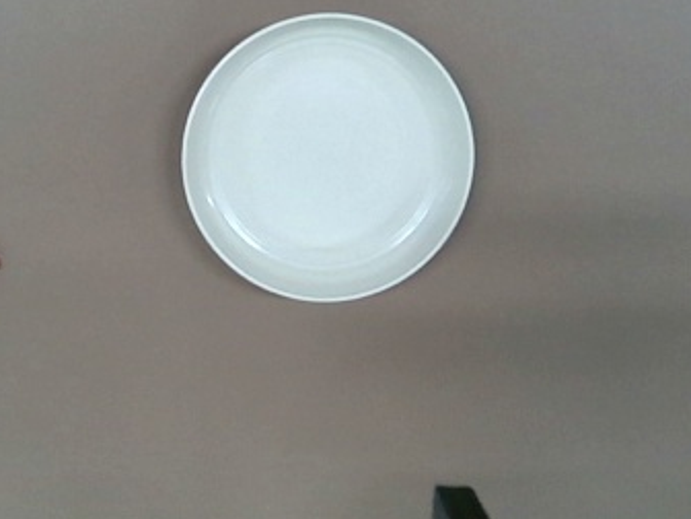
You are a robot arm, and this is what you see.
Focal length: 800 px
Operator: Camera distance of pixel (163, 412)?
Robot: 23.9 inches
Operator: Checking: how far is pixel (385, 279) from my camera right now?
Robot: 22.6 inches
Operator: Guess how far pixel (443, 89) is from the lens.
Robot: 21.2 inches
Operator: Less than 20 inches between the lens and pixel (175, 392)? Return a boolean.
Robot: false
